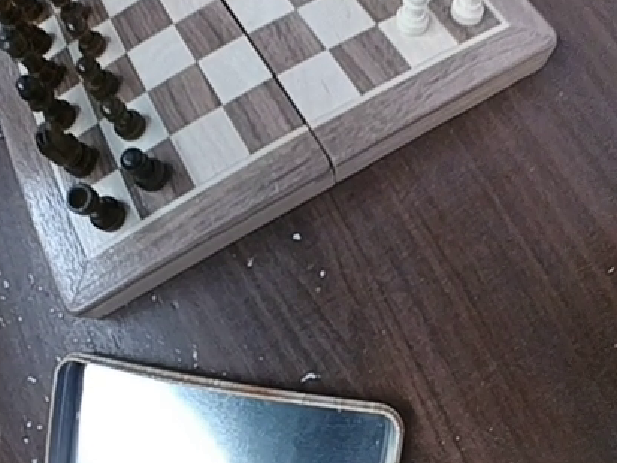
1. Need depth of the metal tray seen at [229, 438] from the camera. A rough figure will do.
approximately 22 cm
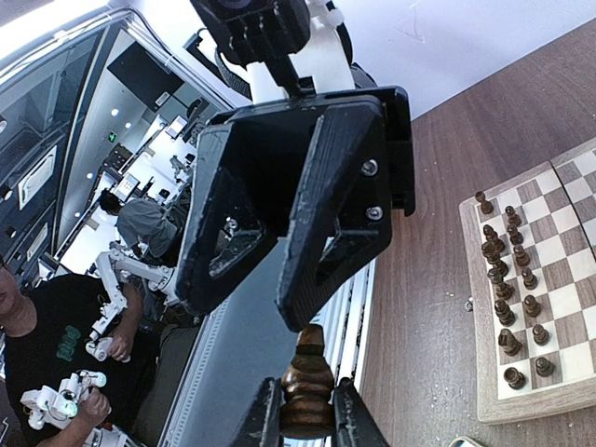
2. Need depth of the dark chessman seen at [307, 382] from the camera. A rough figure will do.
approximately 8 cm
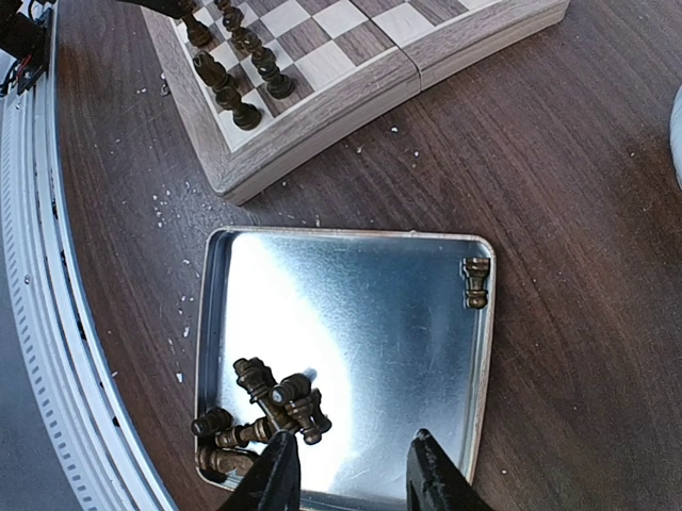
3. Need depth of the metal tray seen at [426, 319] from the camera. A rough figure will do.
approximately 19 cm
